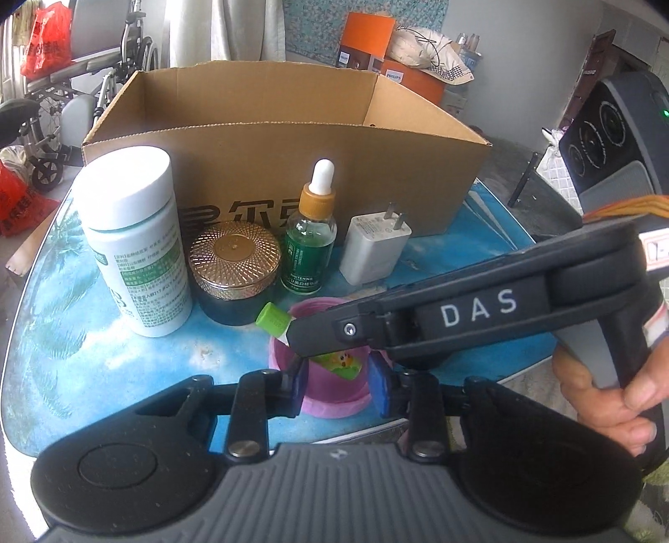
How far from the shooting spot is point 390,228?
0.23 meters

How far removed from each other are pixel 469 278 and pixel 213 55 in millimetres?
1379

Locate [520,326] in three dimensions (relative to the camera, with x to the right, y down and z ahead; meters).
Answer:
(0.048, 0.011, 0.071)

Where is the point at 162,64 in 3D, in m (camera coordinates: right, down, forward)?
(-0.848, -1.061, 1.053)

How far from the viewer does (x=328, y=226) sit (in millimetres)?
199

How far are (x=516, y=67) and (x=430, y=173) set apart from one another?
3060mm

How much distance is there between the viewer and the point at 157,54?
1.02 metres

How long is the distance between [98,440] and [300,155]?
0.19 meters

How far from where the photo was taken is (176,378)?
6.69 inches

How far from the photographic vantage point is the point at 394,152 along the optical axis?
215 mm

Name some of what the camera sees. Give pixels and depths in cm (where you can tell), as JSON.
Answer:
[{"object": "wheelchair", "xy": [63, 96]}, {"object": "green dropper bottle", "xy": [312, 234], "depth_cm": 19.6}, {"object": "open cardboard box", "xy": [284, 167], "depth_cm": 19.2}, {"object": "pink cup", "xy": [335, 397], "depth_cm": 16.9}, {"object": "black speaker", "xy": [619, 142]}, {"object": "white bottle", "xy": [136, 238], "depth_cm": 12.4}]

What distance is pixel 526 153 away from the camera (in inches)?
106.30

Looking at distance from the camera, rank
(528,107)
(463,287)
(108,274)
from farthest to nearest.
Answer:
(528,107) > (108,274) > (463,287)

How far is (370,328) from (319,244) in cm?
9.3

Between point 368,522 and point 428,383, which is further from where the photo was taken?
point 428,383

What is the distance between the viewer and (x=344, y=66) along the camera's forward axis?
1405 mm

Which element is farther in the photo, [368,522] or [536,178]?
[536,178]

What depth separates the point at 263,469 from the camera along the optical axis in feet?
0.18
